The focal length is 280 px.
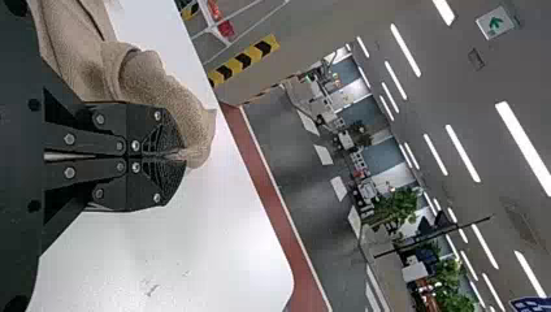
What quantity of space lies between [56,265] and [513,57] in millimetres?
3723

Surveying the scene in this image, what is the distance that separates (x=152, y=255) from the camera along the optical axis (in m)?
0.28

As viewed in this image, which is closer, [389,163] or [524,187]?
[524,187]

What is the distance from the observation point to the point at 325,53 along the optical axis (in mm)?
2756

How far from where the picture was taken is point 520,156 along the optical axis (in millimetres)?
3539

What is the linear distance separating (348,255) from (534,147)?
9.802 feet

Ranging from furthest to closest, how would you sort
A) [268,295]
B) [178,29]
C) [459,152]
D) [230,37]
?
1. [459,152]
2. [230,37]
3. [178,29]
4. [268,295]

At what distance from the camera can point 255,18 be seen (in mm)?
2231

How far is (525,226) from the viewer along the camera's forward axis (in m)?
4.32

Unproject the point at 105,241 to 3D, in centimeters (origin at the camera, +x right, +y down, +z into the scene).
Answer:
(-15.2, 7.5, 24.4)

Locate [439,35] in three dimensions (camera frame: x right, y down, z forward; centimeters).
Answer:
(234.0, -174.1, 409.0)

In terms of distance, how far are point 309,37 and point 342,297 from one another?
3007mm

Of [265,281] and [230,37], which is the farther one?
[230,37]

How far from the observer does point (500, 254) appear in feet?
20.56

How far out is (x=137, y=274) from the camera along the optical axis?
25.7 cm

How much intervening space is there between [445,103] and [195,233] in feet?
19.52

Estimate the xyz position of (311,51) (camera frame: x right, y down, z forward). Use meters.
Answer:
(0.287, -0.944, 2.570)

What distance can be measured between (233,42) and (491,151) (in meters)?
4.24

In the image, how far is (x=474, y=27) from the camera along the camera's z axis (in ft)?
10.37

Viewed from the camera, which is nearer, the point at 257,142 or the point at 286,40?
the point at 286,40

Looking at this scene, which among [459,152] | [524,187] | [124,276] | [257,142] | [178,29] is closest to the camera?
[124,276]

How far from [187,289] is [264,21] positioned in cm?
222.3

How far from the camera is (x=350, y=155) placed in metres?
9.42
